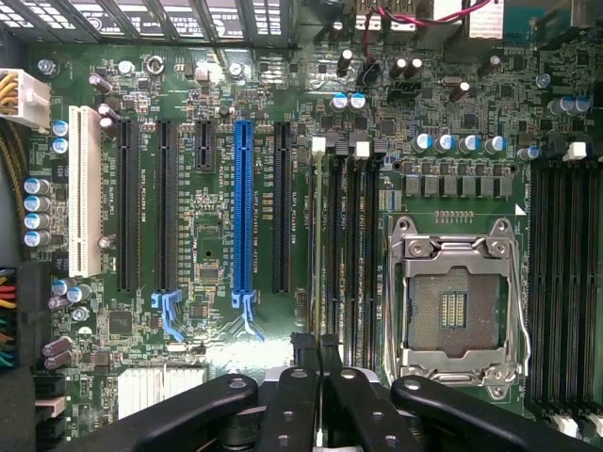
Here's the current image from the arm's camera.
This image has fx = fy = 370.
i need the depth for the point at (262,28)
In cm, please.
18.1
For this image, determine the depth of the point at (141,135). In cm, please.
19.8
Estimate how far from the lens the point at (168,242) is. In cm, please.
19.6
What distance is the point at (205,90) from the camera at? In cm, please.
19.9
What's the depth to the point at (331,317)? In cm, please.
20.3
